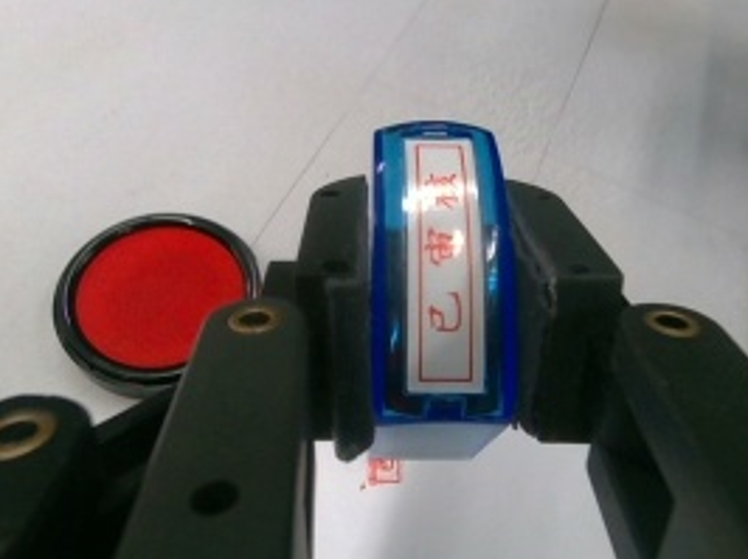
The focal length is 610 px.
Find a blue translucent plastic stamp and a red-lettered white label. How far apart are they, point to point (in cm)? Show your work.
Blue translucent plastic stamp: pixel (442, 304), depth ≈ 9.3 cm
Red-lettered white label: pixel (442, 352), depth ≈ 9.3 cm
Gap in the image plane ≈ 0.7 cm
Depth gap = 9.3 - 9.3 = 0.0 cm
Distance = sqrt(gap in the image plane^2 + depth gap^2) = sqrt(0.7^2 + 0.0^2) = 0.7 cm
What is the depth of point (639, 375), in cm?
6.9
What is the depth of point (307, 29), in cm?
31.1
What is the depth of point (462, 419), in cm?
9.4
